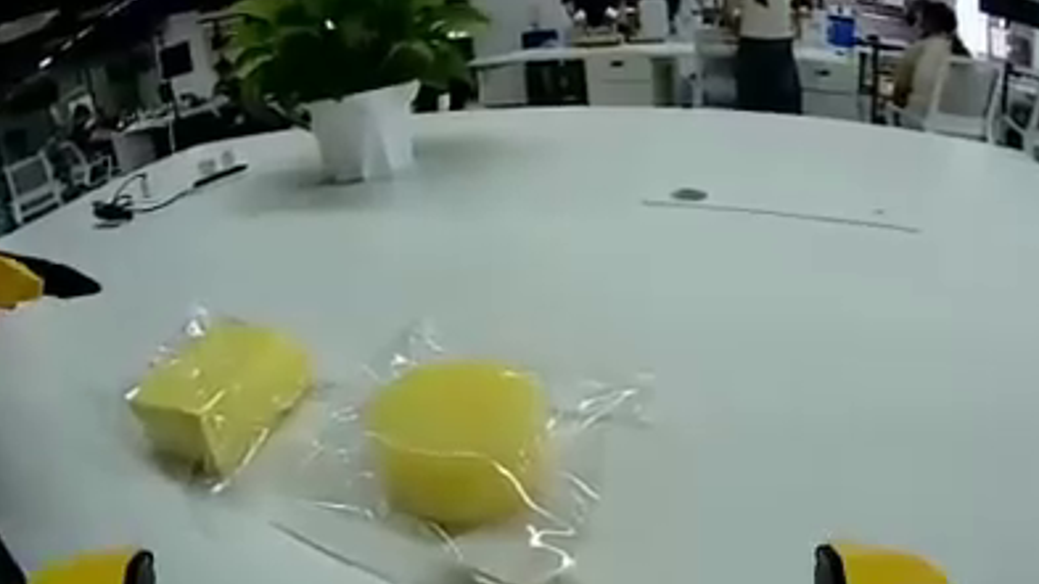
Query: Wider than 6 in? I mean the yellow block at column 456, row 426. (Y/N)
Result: N
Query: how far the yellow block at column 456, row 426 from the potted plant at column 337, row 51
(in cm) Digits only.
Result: 60.6
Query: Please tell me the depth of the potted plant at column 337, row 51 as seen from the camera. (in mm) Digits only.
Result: 655
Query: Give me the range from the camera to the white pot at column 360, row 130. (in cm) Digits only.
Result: 71.5
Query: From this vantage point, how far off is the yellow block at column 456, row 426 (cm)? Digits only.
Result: 22.5
